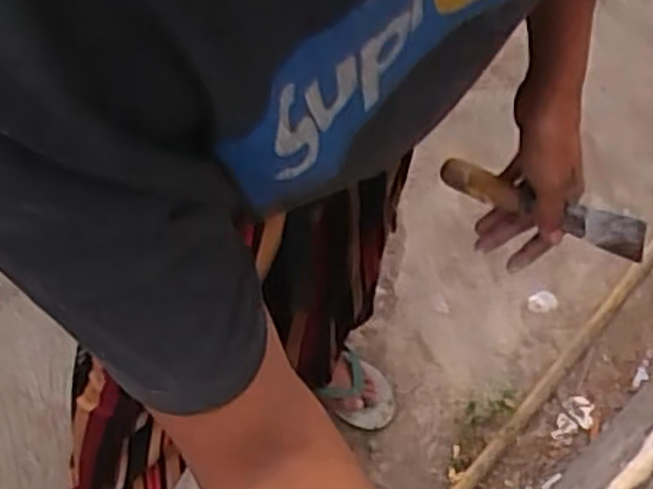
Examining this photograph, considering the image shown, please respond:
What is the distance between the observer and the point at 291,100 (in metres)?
0.318

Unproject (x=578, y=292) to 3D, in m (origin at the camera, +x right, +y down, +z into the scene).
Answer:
(0.438, 0.087, 1.489)

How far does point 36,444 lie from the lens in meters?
1.260

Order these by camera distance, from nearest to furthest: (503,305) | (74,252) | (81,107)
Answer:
(81,107), (74,252), (503,305)

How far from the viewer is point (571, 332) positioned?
4.766 feet

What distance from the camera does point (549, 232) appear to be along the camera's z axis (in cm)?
64.5

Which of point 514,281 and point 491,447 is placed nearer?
point 491,447

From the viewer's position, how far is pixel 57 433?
126.7 centimetres

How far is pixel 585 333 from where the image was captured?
1451 millimetres

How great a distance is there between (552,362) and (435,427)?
0.237 m

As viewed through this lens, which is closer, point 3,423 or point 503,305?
point 3,423

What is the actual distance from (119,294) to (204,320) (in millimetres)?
45

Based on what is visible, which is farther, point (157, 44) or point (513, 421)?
point (513, 421)

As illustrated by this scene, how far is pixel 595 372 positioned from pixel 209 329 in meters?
1.226

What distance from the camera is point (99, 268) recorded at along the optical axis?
27.2 cm

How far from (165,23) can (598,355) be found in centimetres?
132.0

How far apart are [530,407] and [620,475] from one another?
16.2 centimetres

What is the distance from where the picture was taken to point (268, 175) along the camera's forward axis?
13.20 inches

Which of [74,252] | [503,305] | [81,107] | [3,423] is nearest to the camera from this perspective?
[81,107]

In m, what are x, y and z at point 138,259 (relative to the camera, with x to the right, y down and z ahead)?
(-0.065, 0.005, 0.278)

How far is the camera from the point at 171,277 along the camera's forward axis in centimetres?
29.4

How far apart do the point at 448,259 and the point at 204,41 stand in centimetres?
127.0

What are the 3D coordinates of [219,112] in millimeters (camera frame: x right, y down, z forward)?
(-38, -46, 287)
